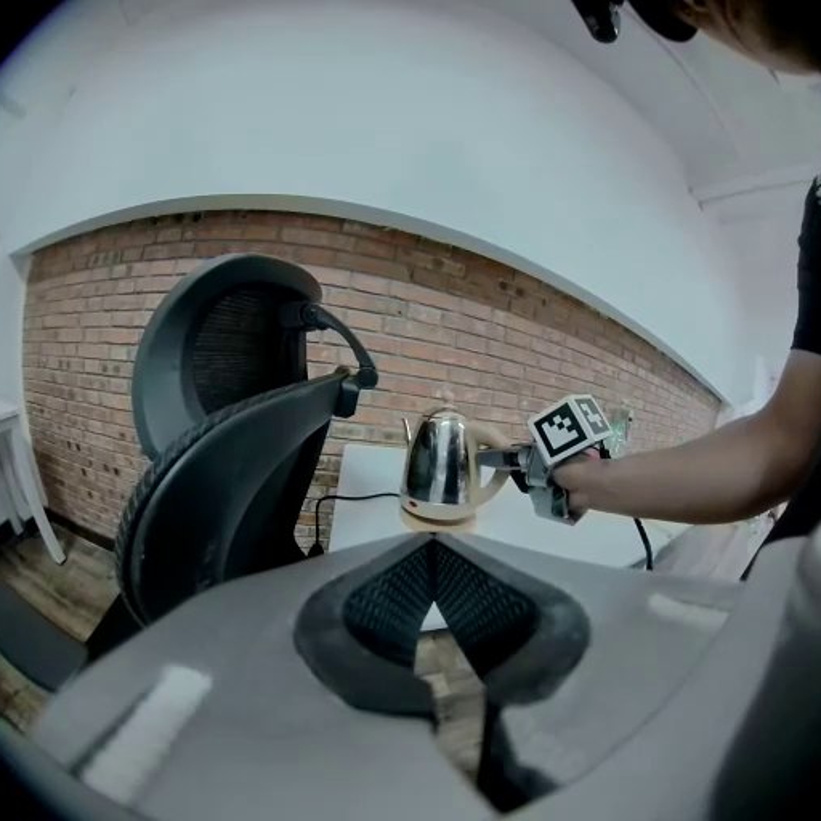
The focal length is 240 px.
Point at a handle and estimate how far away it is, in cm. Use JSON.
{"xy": [485, 435], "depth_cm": 40.4}
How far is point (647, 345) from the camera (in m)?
1.134
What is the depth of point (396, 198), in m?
0.536
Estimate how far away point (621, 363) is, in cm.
108.1
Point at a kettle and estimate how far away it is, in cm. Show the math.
Pixel: (443, 488)
Endpoints: (451, 522), (458, 413)
Apparent size = √((458 − 451)² + (522 − 413)²) = 109 px
Actual size ≈ 19.3 cm
Distance from the camera = focal length × actual size / apparent size = 240 × 19.3 / 109 = 42.5 cm
